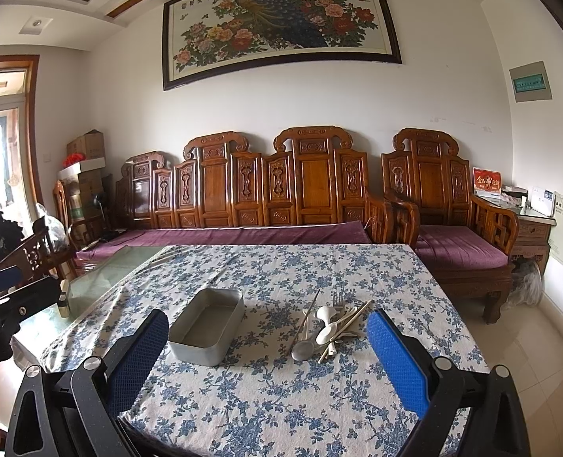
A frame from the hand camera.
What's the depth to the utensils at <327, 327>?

47.9cm or so.

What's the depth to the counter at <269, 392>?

34.9cm or so.

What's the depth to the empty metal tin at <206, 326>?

53.0cm or so.

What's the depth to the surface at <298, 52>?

138.0cm or so.

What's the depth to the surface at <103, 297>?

63.7cm or so.

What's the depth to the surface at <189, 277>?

77.5cm or so.

